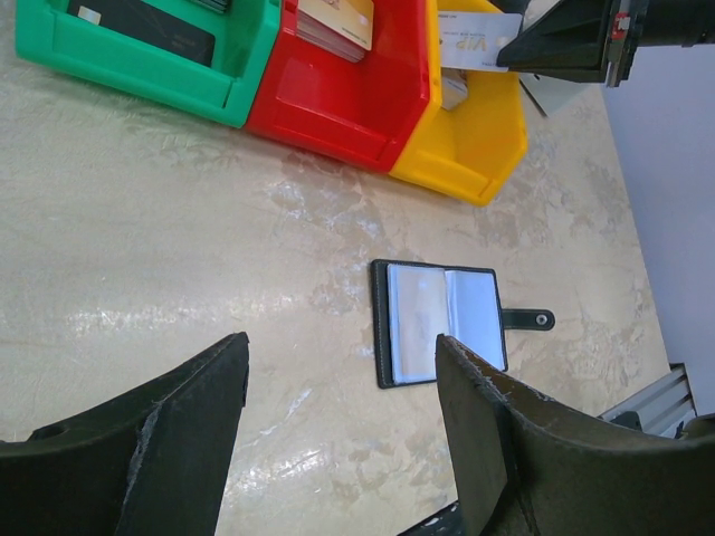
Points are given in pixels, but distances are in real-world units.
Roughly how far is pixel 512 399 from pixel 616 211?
0.677 m

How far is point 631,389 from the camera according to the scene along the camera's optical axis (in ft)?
1.907

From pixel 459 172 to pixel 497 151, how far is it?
0.180ft

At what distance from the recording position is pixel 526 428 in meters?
0.072

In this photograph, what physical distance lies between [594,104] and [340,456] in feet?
2.186

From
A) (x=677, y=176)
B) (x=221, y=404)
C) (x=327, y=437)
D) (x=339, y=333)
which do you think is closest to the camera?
(x=221, y=404)

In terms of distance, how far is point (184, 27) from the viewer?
11.52 inches

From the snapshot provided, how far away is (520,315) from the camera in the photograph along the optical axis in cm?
44.3

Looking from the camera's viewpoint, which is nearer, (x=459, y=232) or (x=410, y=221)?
(x=410, y=221)

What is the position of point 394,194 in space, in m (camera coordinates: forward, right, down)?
(0.391, 0.027, -0.069)

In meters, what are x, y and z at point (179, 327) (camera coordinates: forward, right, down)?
(0.265, -0.113, 0.034)

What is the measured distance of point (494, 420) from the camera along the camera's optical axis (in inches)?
3.35

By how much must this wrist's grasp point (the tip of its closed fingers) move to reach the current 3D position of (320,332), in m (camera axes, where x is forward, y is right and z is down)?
(0.173, -0.025, 0.020)

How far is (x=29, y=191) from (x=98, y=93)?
0.074m

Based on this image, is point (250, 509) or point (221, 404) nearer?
point (221, 404)

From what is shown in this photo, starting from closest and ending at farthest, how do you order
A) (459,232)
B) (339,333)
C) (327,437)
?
(327,437) < (339,333) < (459,232)

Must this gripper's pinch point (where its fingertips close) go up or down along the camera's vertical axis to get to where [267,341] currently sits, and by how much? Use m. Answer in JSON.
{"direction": "down", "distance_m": 0.023}

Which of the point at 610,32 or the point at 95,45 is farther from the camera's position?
the point at 610,32

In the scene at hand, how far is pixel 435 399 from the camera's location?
14.72 inches

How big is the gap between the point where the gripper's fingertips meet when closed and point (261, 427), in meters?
0.166

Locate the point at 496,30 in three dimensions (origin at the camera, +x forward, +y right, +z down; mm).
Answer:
(370, 113, -207)

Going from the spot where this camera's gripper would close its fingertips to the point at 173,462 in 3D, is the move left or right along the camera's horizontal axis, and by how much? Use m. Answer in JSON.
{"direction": "left", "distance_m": 0.031}

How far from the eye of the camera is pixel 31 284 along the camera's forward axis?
0.227 m

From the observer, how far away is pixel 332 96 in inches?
14.48

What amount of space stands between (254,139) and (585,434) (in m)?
0.303

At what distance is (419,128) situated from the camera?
0.335m

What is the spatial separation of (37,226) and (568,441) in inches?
10.72
